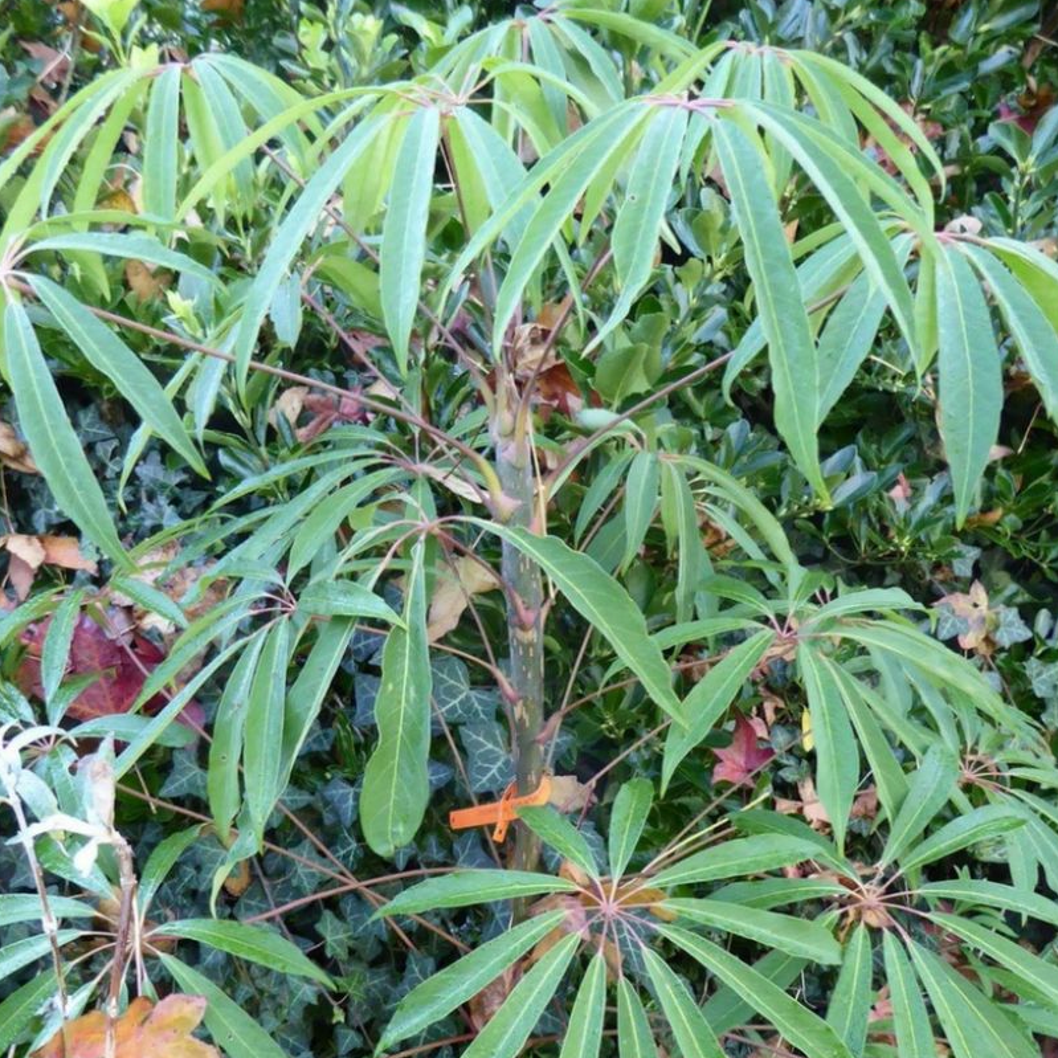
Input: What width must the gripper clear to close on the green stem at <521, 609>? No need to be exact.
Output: 2 cm.
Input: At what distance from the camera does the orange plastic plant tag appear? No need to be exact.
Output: 72 cm.
